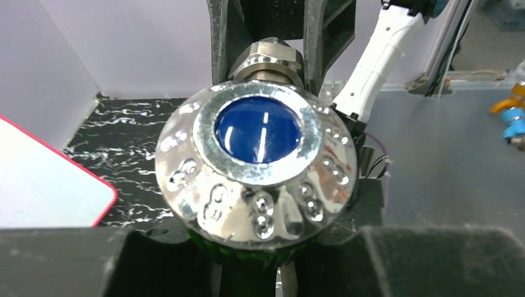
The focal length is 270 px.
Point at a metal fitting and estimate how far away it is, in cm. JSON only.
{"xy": [270, 62], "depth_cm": 12.3}
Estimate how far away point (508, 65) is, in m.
1.858
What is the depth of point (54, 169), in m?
0.531
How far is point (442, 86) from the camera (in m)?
0.680
